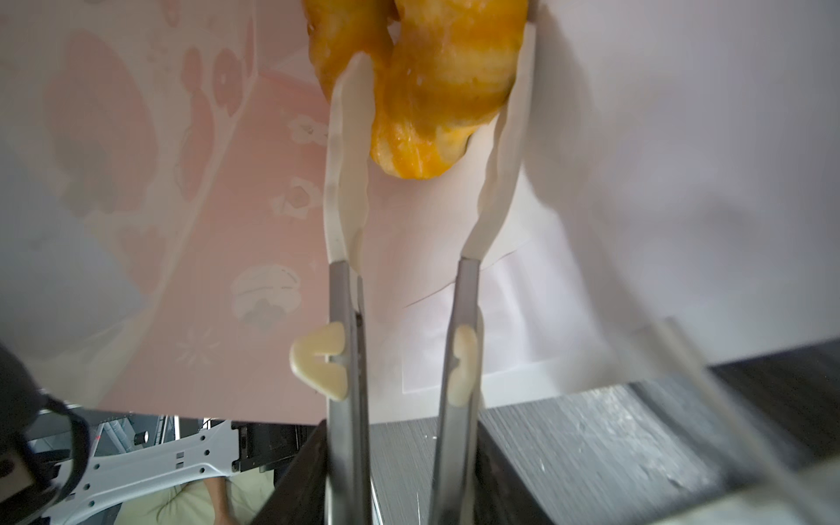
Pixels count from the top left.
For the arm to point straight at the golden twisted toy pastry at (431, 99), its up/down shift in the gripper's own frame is 90 millimetres up.
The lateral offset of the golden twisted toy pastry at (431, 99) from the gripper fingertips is 14 millimetres to the right.
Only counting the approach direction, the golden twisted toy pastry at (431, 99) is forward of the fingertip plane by 71 millimetres.
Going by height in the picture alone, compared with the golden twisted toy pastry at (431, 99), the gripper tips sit lower.
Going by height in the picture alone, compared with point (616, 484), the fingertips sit higher.
